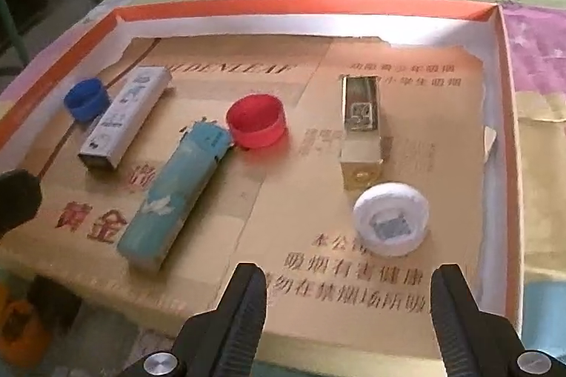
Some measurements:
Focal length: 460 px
Left/right direction to push the white cap seen at (390,216) to the red cap seen at (255,119): left.
Looking at the image, the red cap seen at (255,119) is positioned relative to the white cap seen at (390,216) in this vertical direction: up.
